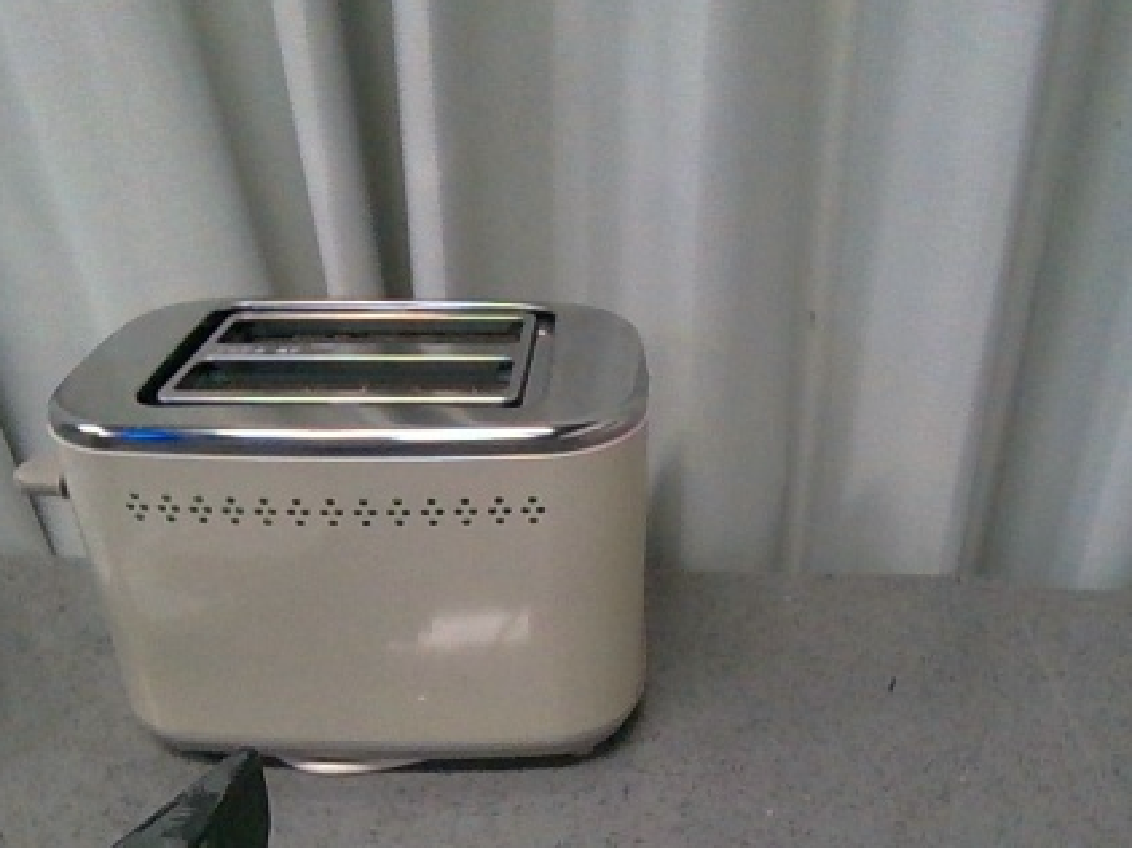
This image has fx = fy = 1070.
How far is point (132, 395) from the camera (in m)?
0.440
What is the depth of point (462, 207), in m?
0.589
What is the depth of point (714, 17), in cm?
51.4
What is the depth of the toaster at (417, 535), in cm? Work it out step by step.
Actual size ≈ 23.8 cm
Opposite edges: (84, 535), (645, 535)
Apparent size = 645 − 84 = 561 px
Distance = focal length × actual size / apparent size = 1070 × 23.8 / 561 = 45.4 cm
